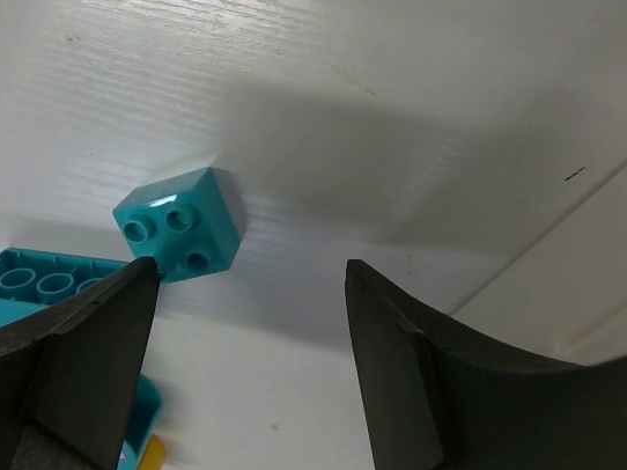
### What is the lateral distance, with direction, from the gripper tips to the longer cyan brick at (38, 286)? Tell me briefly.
79 millimetres to the left or so.

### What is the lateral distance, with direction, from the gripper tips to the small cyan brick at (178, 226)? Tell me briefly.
22 millimetres to the left or so.

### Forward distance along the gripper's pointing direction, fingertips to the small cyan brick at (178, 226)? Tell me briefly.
Close to 7 millimetres.

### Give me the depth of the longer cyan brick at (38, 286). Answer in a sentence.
It's about 167 millimetres away.

